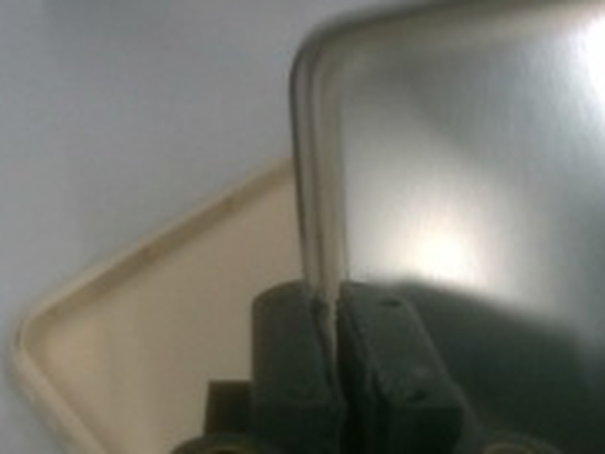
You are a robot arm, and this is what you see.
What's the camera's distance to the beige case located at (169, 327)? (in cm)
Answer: It's 20.1 cm away.
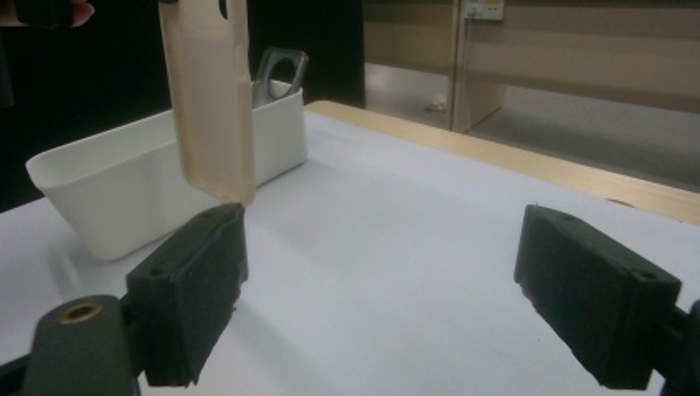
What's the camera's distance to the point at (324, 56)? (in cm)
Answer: It's 130.7 cm away.
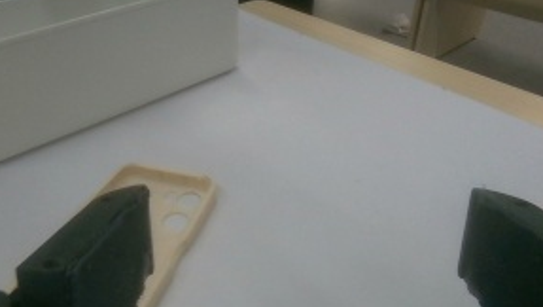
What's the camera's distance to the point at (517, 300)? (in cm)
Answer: It's 8.2 cm away.
